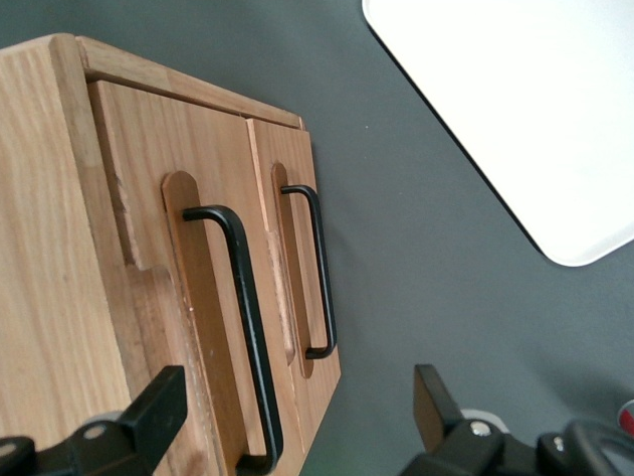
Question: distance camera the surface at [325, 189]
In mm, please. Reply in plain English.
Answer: 481 mm, roughly.

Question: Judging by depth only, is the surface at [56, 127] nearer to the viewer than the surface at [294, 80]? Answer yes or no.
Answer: Yes.

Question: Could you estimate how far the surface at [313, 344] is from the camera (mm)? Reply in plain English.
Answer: Maybe 401 mm.

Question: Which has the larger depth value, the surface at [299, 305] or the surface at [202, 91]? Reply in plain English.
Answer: Looks like the surface at [299, 305].

